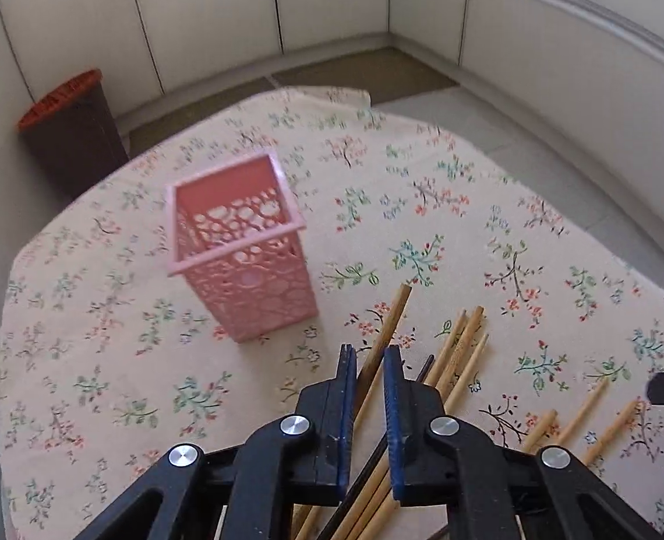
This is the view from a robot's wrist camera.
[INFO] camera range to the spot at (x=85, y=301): 11.3 inches
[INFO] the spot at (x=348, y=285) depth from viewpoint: 10.7 inches
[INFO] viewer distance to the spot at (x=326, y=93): 19.6 inches
